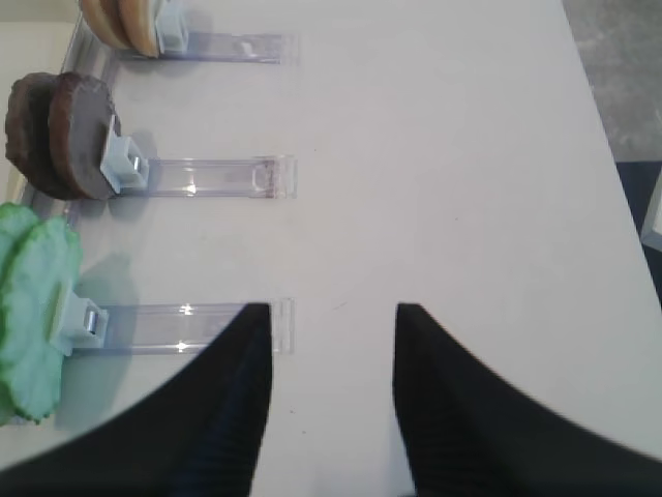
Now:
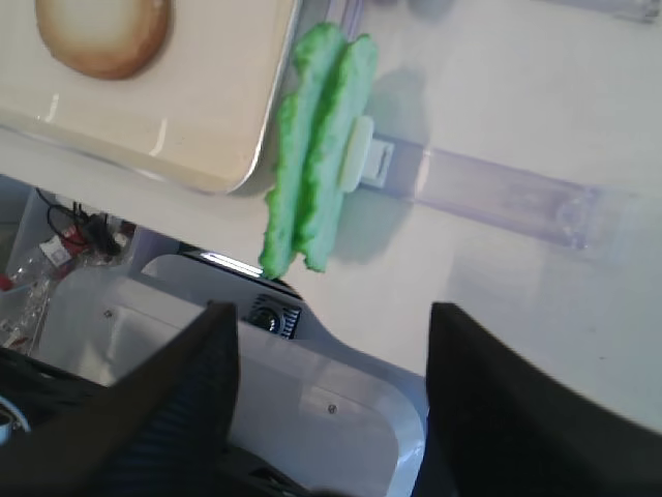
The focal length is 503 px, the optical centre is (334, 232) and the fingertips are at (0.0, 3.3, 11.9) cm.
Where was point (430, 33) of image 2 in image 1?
[130, 229]
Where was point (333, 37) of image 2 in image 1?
[25, 213]
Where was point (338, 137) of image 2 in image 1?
[34, 281]
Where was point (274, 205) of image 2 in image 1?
out of view
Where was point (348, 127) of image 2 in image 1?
[50, 286]
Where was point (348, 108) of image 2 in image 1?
[43, 262]
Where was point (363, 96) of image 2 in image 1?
[68, 269]
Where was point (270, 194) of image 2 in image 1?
out of view
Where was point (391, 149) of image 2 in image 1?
[105, 314]
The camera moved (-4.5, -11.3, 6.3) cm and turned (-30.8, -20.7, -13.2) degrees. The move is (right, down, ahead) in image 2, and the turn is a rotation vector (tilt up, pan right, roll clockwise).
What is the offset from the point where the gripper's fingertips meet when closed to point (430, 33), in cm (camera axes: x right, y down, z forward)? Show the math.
Same point in image 1: (130, 229)
Lens distortion: small
Without the rotation = (130, 229) rotated by (30.8, 20.7, 13.2) degrees = (347, -93)
Disparity in y = -93 - 33 = -126 px
Pixels from centre = -93 - 232 = -325 px
Depth = (focal length * move down - pixels from centre * move ahead) / disparity = (503 * (-11.3) - (-325) * 6.3) / (-126) = (-5683.9 - (-2047.5)) / (-126) = -3636.4 / (-126) = 28.9 cm
Right of the camera = (x - centre x) * depth / focal length = (430 - 334) * 28.9 / 503 = 5.5 cm
Down from the camera = (y - centre y) * depth / focal length = (33 - 232) * 28.9 / 503 = -11.4 cm
From the fingertips = (right, down, depth) - fingertips = (5.5, -11.4, 28.9) - (0.0, 3.3, 11.9) = (5.5, -14.7, 17.0) cm
Between the fingers? no
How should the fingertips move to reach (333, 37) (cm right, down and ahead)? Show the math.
Same point in image 1: (25, 213)
Lens distortion: small
Without the rotation = (25, 213) rotated by (30.8, 20.7, 13.2) degrees = (248, -127)
Disparity in y = -127 - 37 = -164 px
Pixels from centre = -127 - 232 = -359 px
Depth = (focal length * move down - pixels from centre * move ahead) / disparity = (503 * (-11.3) - (-359) * 6.3) / (-164) = (-5683.9 - (-2261.7)) / (-164) = -3422.2 / (-164) = 20.9 cm
Right of the camera = (x - centre x) * depth / focal length = (333 - 334) * 20.9 / 503 = 0.0 cm
Down from the camera = (y - centre y) * depth / focal length = (37 - 232) * 20.9 / 503 = -8.1 cm
From the fingertips = (right, down, depth) - fingertips = (0.0, -8.1, 20.9) - (0.0, 3.3, 11.9) = (0.0, -11.4, 9.0) cm
Between the fingers? no
